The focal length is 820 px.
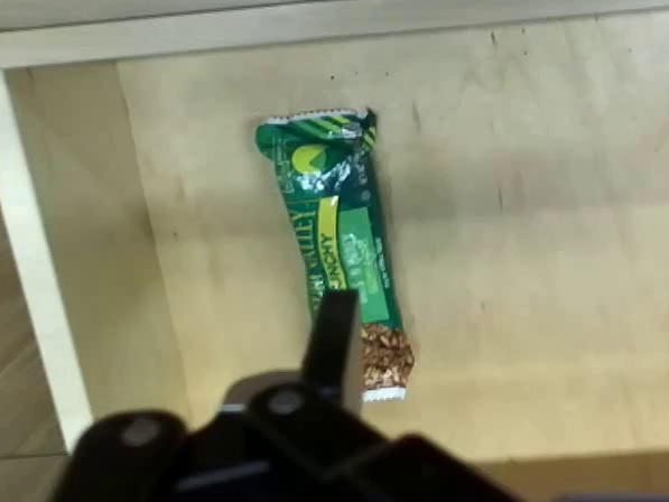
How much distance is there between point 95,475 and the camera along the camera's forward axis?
0.342 ft

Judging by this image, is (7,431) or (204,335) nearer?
(204,335)

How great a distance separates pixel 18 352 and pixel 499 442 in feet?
1.265

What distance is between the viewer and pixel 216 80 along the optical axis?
35.3cm

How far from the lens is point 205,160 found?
36.6 centimetres

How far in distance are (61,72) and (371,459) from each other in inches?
10.19

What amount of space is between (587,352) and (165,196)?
0.204 metres

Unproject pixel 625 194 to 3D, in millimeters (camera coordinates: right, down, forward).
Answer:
(127, -25, 347)

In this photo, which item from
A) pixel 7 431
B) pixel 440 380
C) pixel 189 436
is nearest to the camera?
pixel 189 436

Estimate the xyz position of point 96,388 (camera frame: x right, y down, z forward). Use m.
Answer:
(-0.089, 0.052, 0.327)

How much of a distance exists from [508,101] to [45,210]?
7.27 inches

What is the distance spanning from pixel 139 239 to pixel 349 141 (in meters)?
0.103

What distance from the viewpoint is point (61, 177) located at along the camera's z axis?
12.34 inches

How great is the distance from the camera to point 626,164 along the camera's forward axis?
13.49 inches

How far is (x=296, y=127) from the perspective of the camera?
342 millimetres

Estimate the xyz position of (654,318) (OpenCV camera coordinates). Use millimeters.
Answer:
(146, 31, 362)

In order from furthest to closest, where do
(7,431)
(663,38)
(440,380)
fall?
(7,431)
(440,380)
(663,38)

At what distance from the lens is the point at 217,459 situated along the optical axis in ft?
0.380

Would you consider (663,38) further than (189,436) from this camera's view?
Yes

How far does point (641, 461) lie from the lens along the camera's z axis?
379mm

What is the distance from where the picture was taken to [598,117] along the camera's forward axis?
0.338 meters

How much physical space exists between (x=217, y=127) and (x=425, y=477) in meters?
0.285

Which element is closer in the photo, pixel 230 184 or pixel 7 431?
pixel 230 184
